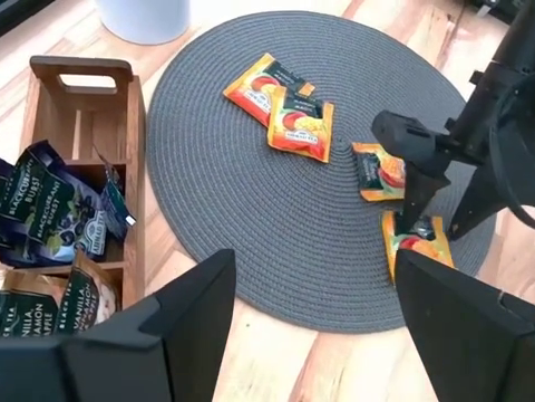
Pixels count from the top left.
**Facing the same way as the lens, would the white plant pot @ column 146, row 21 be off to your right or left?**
left

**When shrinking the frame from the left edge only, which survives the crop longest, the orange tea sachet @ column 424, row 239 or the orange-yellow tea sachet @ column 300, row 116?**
the orange tea sachet

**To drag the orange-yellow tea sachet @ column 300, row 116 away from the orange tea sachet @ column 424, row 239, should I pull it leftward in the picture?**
yes

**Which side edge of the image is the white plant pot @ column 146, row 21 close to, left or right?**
left

